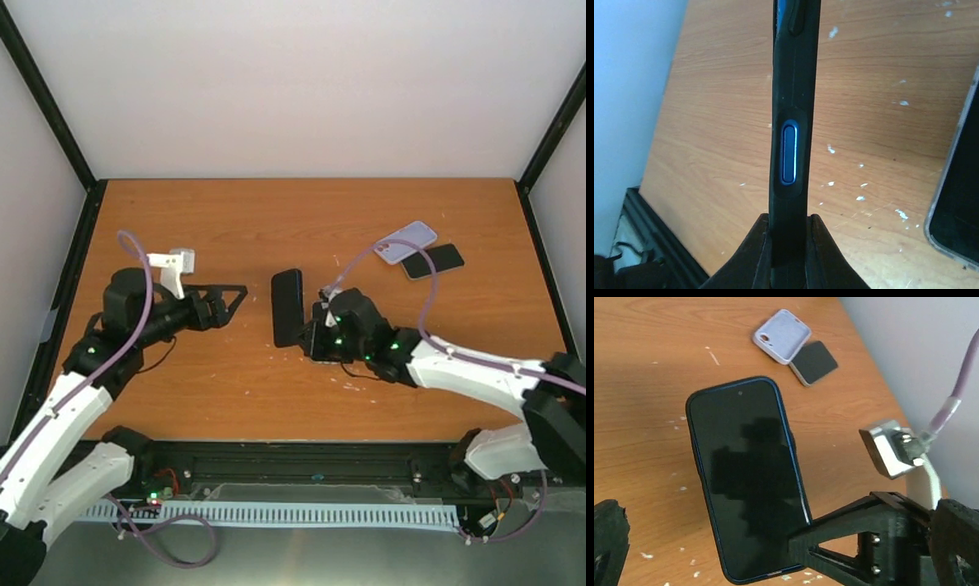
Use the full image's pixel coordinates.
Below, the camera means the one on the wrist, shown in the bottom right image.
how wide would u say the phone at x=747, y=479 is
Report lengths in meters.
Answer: 0.075
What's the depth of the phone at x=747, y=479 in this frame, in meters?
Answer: 0.247
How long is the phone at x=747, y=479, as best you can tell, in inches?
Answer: 5.9
